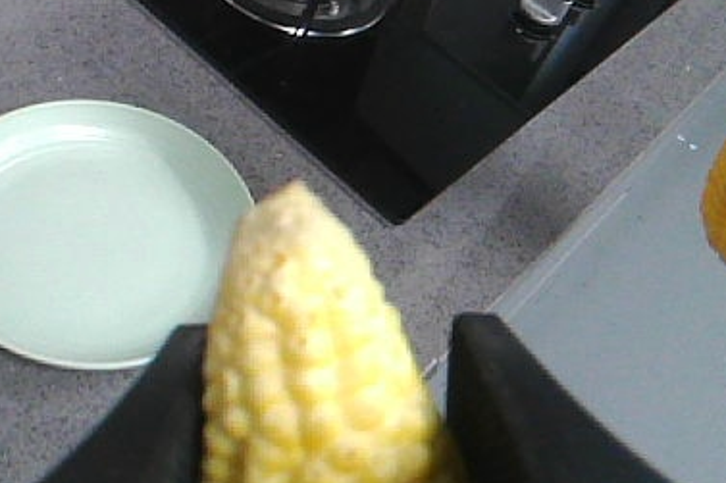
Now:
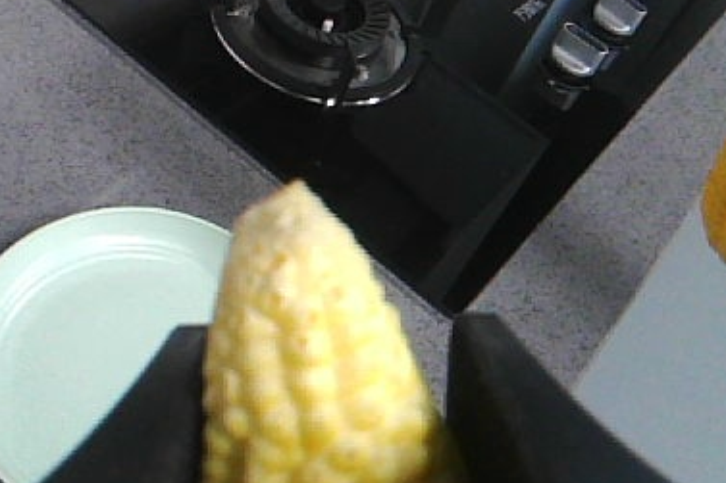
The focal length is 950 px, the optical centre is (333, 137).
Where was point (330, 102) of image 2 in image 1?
[300, 32]
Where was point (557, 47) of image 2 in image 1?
out of view
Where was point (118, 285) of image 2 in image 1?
[82, 169]
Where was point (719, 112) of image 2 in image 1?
[683, 69]
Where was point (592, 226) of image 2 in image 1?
[543, 157]
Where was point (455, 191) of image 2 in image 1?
[413, 117]
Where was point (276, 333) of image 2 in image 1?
moved
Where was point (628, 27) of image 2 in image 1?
out of view
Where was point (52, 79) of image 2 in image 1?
out of view
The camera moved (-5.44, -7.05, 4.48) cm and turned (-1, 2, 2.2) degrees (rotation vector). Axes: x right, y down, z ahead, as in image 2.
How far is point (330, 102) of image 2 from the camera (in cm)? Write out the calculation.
Match in image 1: (300, 32)
Lens distortion: small
With the camera's turn undone = (300, 32) rotated by (1, -2, -2.2) degrees = (262, 17)
Parallax in y = 17 - 102 = -85 px
Pixels from centre = 17 - 137 = -120 px
Depth = (focal length × move down - pixels from centre × move ahead) / parallax = (950 × (-7.05) - (-120) × 4.48) / (-85) = (-6697.5 - (-537.6)) / (-85) = -6159.9 / (-85) = 72.5 cm
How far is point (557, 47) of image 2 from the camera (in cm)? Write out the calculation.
Match in image 1: out of view, so can't triangulate
Depth by eye ≈ 83.9 cm
